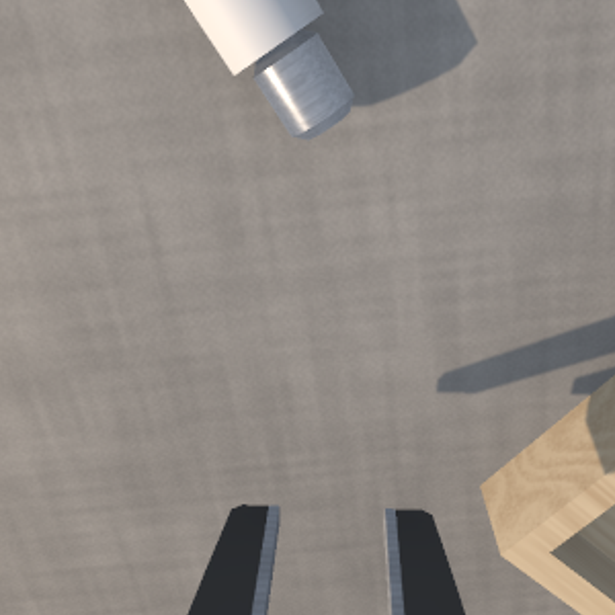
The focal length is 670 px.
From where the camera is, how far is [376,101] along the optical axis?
115 millimetres

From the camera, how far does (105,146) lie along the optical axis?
12.0 centimetres

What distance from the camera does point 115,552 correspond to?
159 mm

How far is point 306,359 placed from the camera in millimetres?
136

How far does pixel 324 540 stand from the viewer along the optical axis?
155 mm

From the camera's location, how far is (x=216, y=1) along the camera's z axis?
3.77 inches

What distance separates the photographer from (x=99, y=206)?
0.409ft
